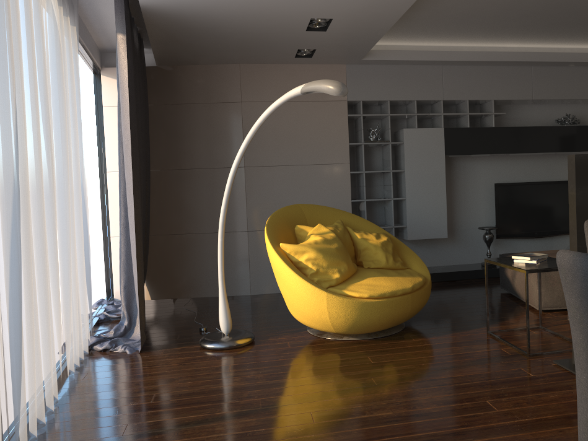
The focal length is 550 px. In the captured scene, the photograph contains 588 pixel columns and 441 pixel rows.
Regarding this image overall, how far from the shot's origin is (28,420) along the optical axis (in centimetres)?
268

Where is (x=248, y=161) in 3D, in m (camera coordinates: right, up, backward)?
(-0.49, 0.63, -5.96)

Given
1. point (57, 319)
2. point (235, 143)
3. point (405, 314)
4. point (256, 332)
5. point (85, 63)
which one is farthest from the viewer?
point (235, 143)

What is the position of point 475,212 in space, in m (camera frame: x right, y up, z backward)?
(2.27, 0.10, -6.64)

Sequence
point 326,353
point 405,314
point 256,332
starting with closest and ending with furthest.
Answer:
point 326,353 → point 405,314 → point 256,332

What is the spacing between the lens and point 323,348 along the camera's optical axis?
12.7ft

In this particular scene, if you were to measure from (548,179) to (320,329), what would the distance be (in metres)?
4.36

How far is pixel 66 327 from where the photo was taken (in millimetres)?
3534

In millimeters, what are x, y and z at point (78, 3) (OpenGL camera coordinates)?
(-1604, 1630, -4256)

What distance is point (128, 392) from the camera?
329cm

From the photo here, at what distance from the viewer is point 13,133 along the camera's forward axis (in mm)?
2477

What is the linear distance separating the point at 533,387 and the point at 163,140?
4.48 meters

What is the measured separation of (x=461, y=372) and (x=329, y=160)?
332 cm

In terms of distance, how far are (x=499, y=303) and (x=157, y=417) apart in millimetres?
3276

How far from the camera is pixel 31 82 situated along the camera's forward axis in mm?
2914

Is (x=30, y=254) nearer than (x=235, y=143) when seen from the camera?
Yes

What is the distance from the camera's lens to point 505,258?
3.86 metres

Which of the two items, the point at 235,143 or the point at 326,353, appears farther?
the point at 235,143

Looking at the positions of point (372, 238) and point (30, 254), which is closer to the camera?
point (30, 254)

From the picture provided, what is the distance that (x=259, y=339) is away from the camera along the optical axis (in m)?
4.23

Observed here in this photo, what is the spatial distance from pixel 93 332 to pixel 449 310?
10.0ft

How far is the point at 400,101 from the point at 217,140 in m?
2.12

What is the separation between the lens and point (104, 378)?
3577 millimetres
